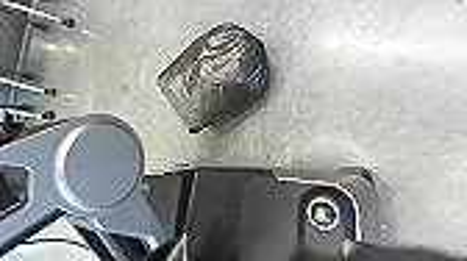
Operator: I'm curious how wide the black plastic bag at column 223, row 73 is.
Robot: Approximately 31.6 cm.
